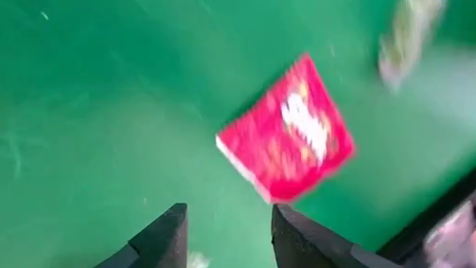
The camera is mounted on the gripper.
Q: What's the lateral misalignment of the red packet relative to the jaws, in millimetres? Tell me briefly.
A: It comes to 40 millimetres right.
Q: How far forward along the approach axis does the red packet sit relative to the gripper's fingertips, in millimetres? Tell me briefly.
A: 95 millimetres.
